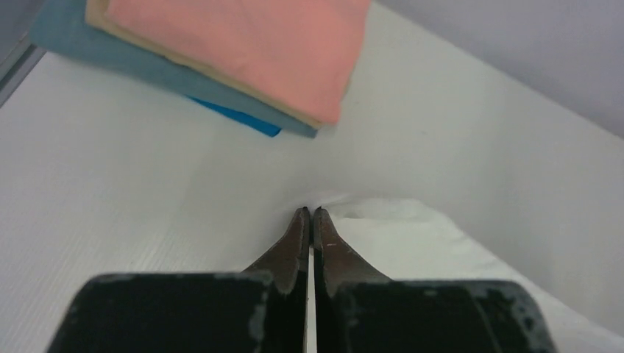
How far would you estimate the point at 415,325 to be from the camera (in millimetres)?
31

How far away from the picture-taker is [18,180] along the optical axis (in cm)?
30.2

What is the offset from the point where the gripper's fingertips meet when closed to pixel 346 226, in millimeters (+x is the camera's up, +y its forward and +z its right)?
(-42, 250, 38)

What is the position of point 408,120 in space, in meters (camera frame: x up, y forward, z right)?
(0.081, 0.445, 0.126)

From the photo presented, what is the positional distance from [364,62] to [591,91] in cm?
38.7

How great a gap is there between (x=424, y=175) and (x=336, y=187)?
12.9 cm

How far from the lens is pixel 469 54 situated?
511 millimetres

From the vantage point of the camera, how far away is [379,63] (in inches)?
17.94

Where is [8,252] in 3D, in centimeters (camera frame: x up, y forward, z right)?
(-6.8, 28.7, -28.0)

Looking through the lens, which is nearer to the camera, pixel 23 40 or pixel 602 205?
pixel 23 40

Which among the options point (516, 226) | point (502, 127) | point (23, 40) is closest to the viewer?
point (23, 40)

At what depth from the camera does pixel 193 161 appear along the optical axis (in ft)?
1.151

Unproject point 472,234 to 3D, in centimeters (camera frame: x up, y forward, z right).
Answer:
(-7.6, 42.7, 20.9)

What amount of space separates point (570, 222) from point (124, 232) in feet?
1.977

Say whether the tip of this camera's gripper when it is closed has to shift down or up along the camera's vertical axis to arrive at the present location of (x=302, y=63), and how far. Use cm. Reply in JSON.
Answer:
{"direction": "up", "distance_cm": 14.0}

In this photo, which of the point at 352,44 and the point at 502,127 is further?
the point at 502,127

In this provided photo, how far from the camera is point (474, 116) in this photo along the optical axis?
48.1 centimetres

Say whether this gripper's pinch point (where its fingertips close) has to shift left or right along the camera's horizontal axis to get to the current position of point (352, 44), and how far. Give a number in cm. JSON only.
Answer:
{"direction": "right", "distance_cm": 4.3}

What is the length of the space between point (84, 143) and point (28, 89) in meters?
0.079

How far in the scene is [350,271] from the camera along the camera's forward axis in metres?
0.079

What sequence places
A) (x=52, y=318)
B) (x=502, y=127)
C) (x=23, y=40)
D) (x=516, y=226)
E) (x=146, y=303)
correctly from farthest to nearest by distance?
(x=502, y=127) > (x=516, y=226) > (x=23, y=40) > (x=52, y=318) > (x=146, y=303)

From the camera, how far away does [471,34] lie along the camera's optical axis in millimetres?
492

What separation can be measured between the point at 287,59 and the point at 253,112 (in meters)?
0.069

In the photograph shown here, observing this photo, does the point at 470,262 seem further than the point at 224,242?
Yes

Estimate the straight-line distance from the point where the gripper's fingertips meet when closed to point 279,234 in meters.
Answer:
0.217

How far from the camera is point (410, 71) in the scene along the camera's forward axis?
468 mm

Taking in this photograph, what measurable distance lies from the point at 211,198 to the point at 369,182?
0.623ft
